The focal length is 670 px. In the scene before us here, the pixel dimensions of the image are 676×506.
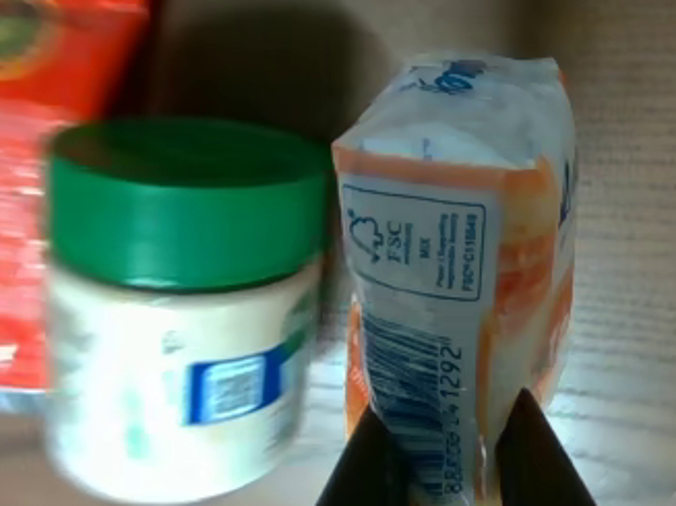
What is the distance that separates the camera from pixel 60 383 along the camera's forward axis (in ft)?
0.549

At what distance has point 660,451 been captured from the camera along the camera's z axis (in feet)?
0.667

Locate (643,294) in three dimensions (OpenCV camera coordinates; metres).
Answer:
(0.089, 0.012, 0.187)

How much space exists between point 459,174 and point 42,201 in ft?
0.474

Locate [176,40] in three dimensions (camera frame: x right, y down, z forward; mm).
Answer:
(-45, -61, 196)

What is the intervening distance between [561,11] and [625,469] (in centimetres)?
14.4

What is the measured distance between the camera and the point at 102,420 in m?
0.161

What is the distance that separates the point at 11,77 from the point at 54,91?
0.011 m

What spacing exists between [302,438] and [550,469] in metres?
0.173

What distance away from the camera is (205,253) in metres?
0.149

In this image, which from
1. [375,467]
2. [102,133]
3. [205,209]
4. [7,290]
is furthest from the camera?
[7,290]

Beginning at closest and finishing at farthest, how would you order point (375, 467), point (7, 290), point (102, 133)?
point (375, 467), point (102, 133), point (7, 290)

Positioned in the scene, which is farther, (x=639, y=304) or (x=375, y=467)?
(x=639, y=304)

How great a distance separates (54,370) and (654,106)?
0.536ft

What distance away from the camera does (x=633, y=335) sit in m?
0.192

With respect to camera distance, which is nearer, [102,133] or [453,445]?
[453,445]

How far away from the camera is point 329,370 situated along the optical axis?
0.733 ft

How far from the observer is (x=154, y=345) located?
15.3 cm

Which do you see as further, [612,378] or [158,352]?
[612,378]

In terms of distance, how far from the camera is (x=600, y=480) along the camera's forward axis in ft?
0.697

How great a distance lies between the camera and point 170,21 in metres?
0.194

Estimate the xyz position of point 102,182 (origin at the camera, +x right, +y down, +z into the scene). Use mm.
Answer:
(-50, -15, 152)

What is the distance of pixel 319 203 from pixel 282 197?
0.63 inches
